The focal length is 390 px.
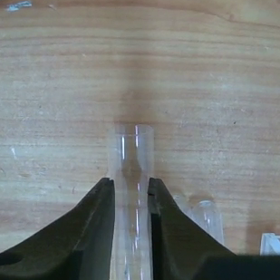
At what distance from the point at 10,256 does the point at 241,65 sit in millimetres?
112

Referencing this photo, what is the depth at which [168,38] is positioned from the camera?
14.9cm

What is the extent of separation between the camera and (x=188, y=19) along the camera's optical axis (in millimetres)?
147

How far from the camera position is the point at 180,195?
165mm

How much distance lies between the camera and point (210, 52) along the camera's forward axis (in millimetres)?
150

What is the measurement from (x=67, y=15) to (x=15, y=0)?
20 mm

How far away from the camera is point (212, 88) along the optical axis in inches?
6.05

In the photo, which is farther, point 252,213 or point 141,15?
point 252,213

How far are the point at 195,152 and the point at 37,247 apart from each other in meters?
0.09

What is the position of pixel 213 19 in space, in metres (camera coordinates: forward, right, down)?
(0.147, 0.028, -0.046)

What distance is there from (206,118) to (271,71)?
3.1 cm

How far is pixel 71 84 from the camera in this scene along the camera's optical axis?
0.502 feet

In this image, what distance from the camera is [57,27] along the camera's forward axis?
148 millimetres

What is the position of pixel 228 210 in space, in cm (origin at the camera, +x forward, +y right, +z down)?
(16.7, 3.8, 3.0)

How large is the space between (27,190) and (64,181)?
16 millimetres

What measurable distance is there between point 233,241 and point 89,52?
0.10 m

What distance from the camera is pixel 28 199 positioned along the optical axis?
0.17m

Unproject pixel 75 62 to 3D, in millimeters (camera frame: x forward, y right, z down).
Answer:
(151, -25, -30)

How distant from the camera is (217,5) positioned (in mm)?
146
